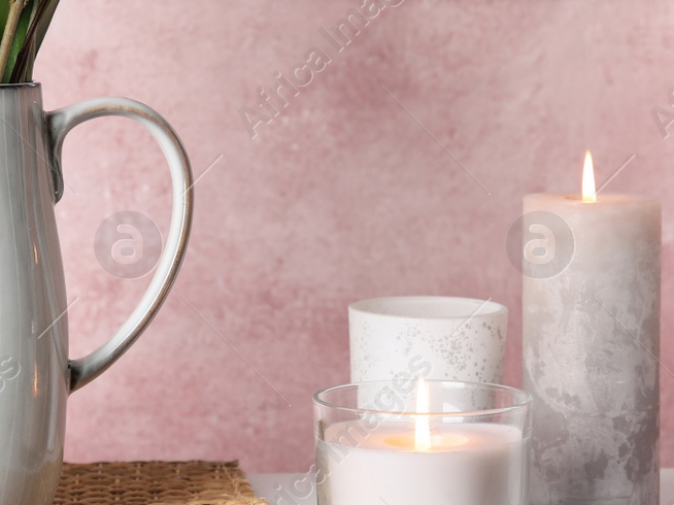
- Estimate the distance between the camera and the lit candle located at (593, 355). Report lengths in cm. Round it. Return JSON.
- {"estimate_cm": 89}
